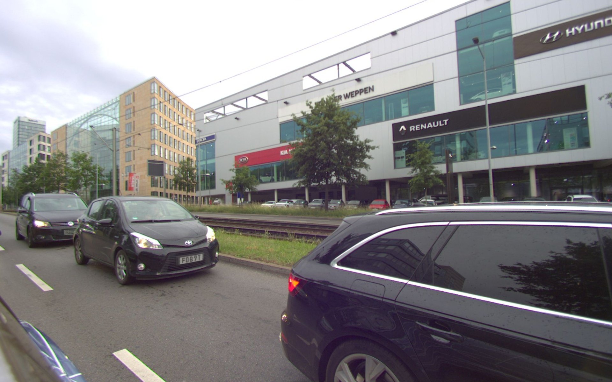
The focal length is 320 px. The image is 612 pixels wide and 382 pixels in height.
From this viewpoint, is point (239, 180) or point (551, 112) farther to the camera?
point (239, 180)

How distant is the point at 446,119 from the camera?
108ft

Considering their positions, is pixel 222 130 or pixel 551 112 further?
pixel 222 130

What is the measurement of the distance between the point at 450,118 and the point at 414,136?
12.8ft

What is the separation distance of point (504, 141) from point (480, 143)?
1.97 meters

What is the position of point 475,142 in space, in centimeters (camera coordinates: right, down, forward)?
(1712, -451, 3127)

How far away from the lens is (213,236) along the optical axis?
6.09m

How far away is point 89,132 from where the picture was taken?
2642 cm

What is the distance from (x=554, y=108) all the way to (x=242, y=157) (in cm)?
4044

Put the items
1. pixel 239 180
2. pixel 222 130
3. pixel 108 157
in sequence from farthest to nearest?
pixel 222 130, pixel 239 180, pixel 108 157

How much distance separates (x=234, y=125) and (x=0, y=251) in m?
47.3

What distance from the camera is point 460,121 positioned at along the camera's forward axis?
3194 centimetres

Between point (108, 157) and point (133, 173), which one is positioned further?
point (133, 173)

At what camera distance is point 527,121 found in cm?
2860

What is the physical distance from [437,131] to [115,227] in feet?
109

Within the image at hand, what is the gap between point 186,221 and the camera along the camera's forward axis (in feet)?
20.9

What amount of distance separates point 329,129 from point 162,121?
58783mm

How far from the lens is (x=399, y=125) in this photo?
3593 cm

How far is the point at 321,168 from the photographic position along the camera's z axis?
30.1m

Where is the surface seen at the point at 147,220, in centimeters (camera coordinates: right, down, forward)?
(-283, 55, 585)

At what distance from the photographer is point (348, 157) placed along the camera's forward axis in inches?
1180

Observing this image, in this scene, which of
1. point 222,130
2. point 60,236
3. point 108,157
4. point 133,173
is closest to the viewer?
point 60,236

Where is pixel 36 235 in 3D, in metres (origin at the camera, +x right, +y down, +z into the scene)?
(-7.67, 1.27, 9.23)
